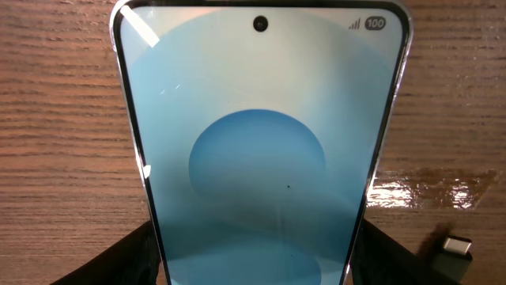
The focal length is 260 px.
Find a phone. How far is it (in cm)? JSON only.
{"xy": [261, 79], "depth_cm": 6.7}
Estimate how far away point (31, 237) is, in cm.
10.1
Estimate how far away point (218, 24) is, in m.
0.06
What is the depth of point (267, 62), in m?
0.07
